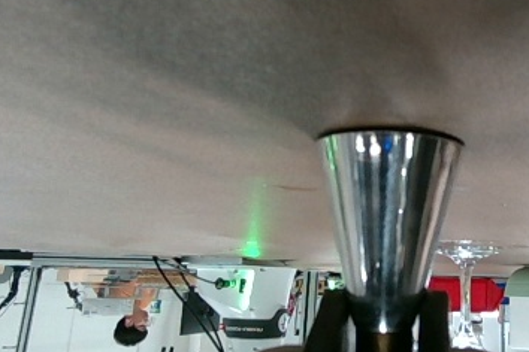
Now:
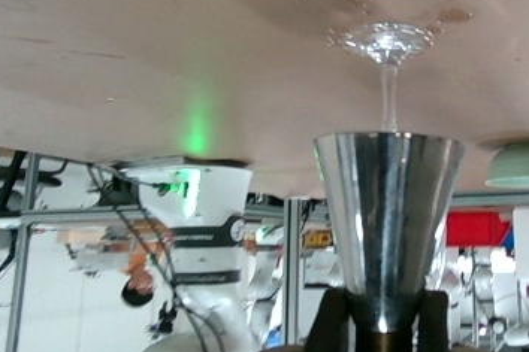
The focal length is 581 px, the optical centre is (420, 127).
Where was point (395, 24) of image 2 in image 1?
[475, 247]
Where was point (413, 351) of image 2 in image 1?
moved
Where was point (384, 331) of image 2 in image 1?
moved
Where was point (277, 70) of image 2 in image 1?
hidden
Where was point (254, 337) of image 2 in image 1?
out of view
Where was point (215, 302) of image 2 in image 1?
out of view
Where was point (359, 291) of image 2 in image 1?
on the gripper
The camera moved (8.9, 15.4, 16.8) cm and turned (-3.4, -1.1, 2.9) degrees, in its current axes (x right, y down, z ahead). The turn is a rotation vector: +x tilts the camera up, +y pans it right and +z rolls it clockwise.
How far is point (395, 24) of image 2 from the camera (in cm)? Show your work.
Match in image 1: (475, 247)
Lens distortion: small
With the camera's turn undone = (475, 247) rotated by (3.4, 1.1, -2.9) degrees = (491, 208)
Disparity in y = 208 - 24 = 184 px
Pixels from centre = 208 - 127 = 81 px
Depth = (focal length · move down - pixels from centre · move ahead) / disparity = (581 · 15.4 - 81 · 16.8) / 184 = (8947.4 - 1360.8) / 184 = 7586.6 / 184 = 41.2 cm
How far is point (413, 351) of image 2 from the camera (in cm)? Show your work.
Match in image 1: it moved, so can't triangulate
Estimated depth ≈ 14.7 cm
